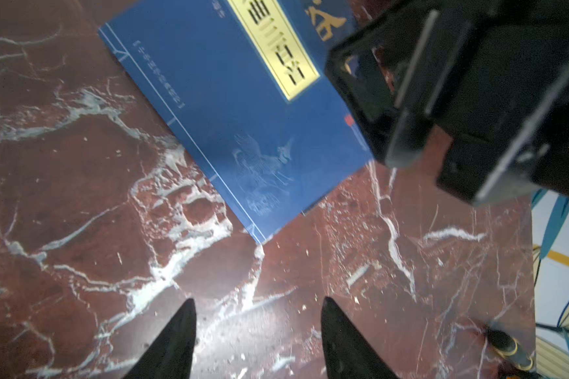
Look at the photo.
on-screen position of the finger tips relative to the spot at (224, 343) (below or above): above
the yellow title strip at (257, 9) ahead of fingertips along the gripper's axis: 5.1 inches
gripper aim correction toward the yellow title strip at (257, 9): 0.0 inches left, 4.8 inches up
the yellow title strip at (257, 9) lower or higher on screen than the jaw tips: higher
